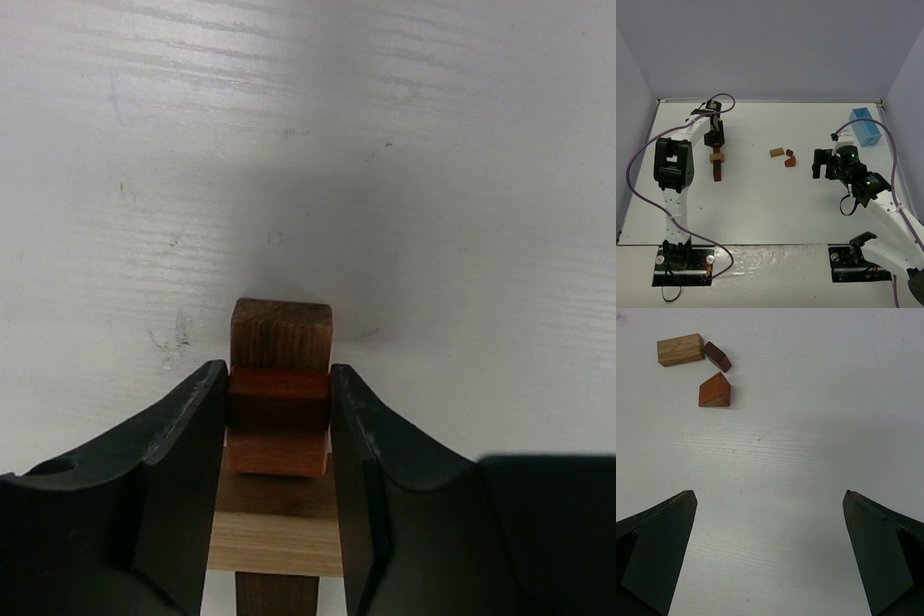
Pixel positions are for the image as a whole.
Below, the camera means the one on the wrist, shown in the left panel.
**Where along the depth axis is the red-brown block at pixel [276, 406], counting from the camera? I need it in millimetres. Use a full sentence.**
Measured from the camera, the red-brown block at pixel [276, 406] is 140 mm away.

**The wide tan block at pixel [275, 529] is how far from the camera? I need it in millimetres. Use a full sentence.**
As far as I can tell, the wide tan block at pixel [275, 529] is 156 mm from the camera.

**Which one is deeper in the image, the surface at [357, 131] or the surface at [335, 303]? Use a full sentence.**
Of the surface at [335, 303] and the surface at [357, 131], the more distant from the viewpoint is the surface at [335, 303].

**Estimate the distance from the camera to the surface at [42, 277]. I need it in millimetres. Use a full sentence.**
The z-distance from the camera to the surface at [42, 277] is 154 mm.

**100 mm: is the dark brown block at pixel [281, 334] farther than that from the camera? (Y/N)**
Y

